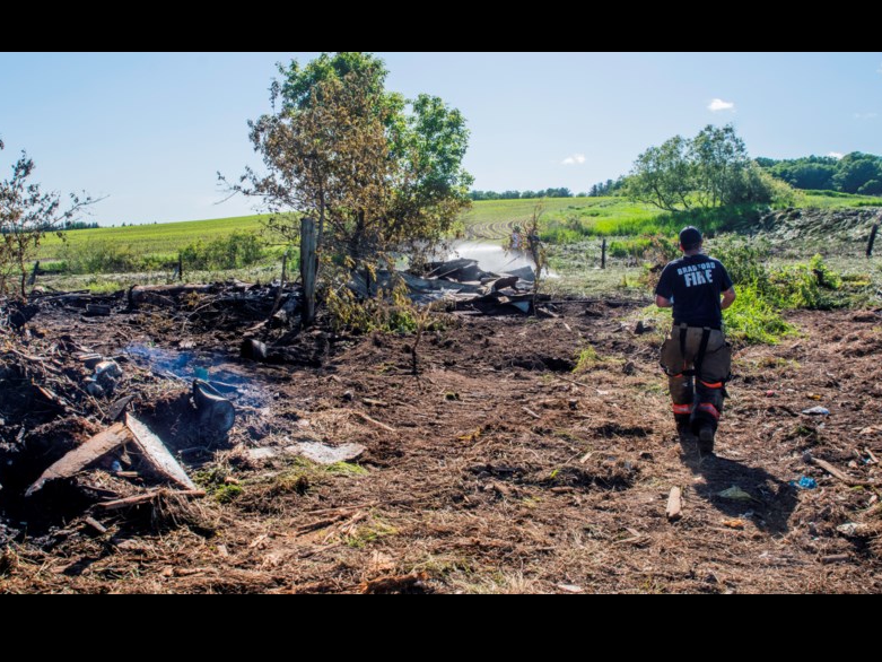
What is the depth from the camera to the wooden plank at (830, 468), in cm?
489.3
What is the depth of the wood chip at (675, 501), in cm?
438.7
